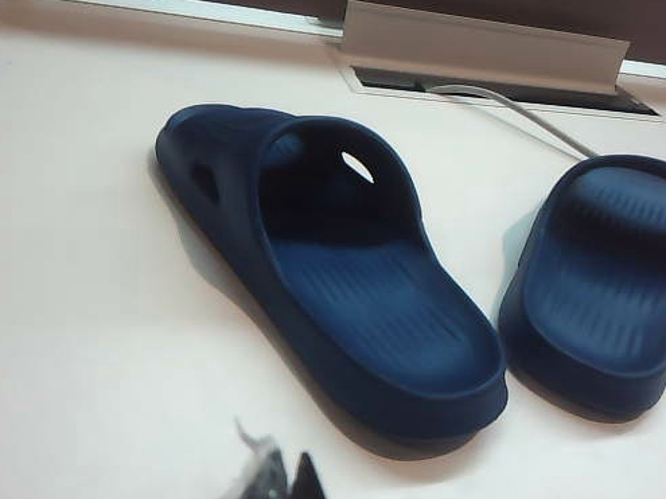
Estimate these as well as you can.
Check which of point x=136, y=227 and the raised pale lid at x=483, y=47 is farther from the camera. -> The raised pale lid at x=483, y=47
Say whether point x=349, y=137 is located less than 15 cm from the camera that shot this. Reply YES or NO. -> NO
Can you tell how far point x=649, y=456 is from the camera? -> 28.6 cm
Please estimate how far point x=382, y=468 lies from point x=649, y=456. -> 13.2 cm
